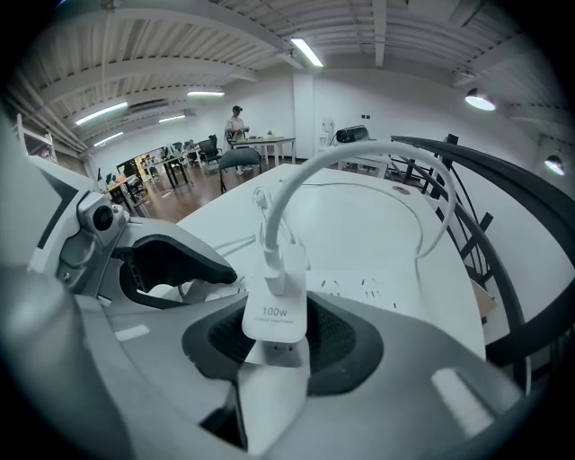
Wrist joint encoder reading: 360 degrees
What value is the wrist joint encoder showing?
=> The wrist joint encoder reads 360 degrees.
Who's closer to the camera, point [291, 162] or point [340, 119]? Tell me briefly.
=> Depth-wise, of point [291, 162] and point [340, 119], the nearer is point [340, 119].
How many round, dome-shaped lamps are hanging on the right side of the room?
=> There are two round lamps on the right side.
For this image, determine the depth of point [321, 224]. I need it in cm. Tell me briefly.
=> The camera is separated from point [321, 224] by 24.9 cm.
How much distance separates the camera from the charger at [274, 309], in cm? Answer in a sentence.
=> In this image, the depth of the charger at [274, 309] is roughly 7.1 cm.
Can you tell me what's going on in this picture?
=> A gripper holds a white charger with a cable plugged into it above a white table, in a large room with desks, chairs and a person standing in the background.
point [275, 141] or point [367, 239] nearer to camera
Answer in a sentence.
=> The nearer to the camera, of point [275, 141] and point [367, 239], is point [367, 239].
